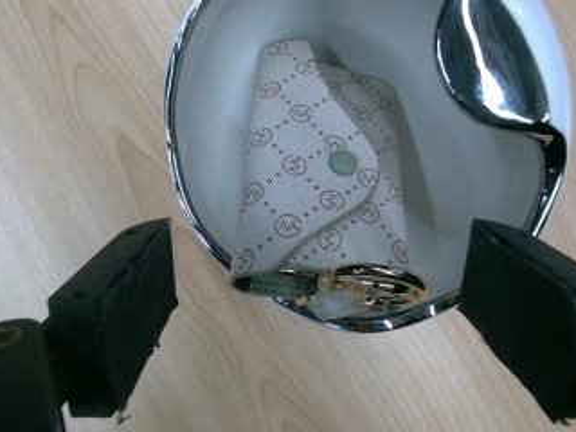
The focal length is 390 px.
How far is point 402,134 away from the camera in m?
0.173

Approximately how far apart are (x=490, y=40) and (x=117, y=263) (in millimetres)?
101

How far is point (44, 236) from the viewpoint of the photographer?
0.205 metres

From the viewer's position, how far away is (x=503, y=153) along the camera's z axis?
125 mm

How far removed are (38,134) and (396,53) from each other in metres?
0.182

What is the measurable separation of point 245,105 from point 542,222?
0.384ft

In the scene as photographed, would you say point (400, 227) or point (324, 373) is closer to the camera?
point (400, 227)

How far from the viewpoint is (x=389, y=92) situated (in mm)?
176

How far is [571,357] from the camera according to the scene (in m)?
0.065

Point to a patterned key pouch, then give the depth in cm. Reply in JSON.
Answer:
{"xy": [314, 193], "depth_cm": 13.3}

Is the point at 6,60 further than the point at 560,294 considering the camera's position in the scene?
Yes

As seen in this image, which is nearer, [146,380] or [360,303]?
[360,303]

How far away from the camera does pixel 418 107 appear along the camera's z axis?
0.167m

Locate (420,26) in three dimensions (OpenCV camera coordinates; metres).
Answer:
(0.052, -0.075, 0.153)

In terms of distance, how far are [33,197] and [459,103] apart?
0.679 ft

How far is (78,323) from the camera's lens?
0.064m

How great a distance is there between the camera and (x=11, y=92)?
0.658 ft

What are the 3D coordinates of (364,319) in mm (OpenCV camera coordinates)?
(24, 33, 125)
